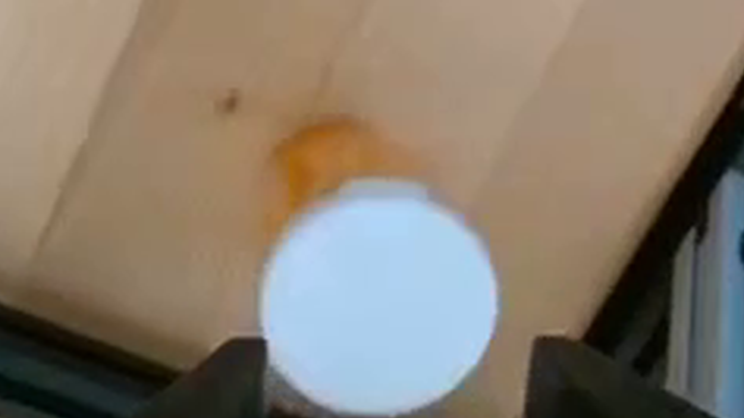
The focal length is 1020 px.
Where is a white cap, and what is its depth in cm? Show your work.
Location: (375, 278)
Edge pixels: (293, 385), (460, 218)
Size in pixels = √((460 - 293)² + (385 - 218)²) = 236 px
Physical size ≈ 4.6 cm
Distance = focal length × physical size / size in pixels = 1020 × 4.6 / 236 = 19.9 cm
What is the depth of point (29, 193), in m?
0.248
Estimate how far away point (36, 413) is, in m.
0.250
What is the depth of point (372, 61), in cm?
24.6
